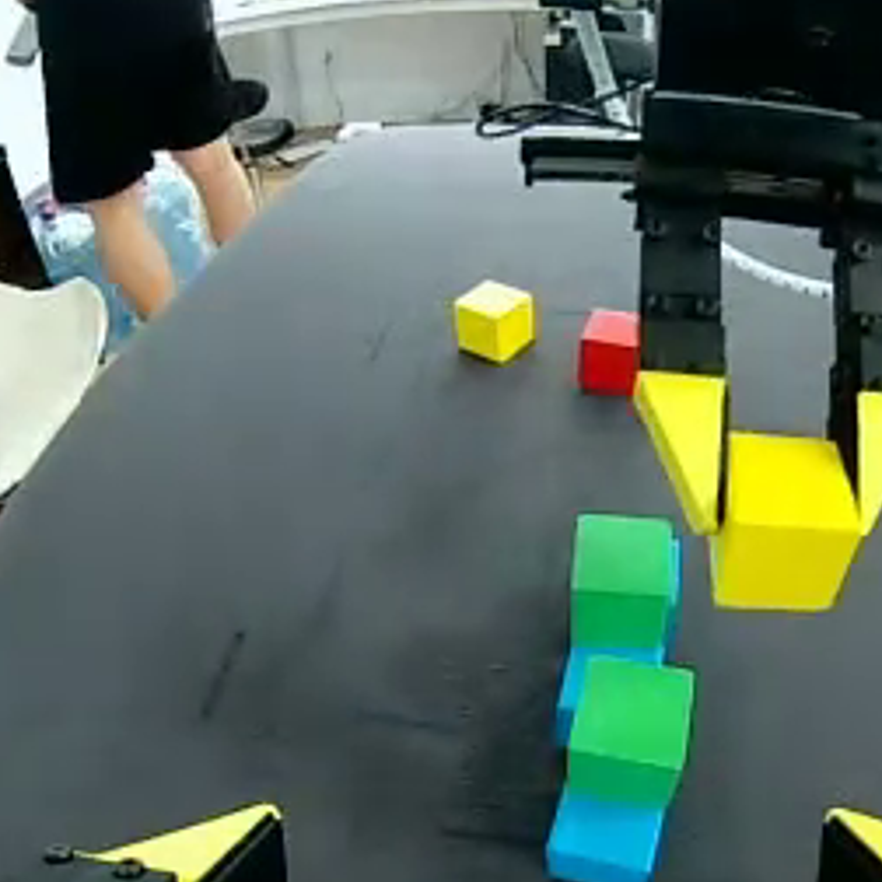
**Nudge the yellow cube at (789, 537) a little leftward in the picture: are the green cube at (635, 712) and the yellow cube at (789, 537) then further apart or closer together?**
closer together

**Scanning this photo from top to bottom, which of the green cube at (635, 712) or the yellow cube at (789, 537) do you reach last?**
the green cube

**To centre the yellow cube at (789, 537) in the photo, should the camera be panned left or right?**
right

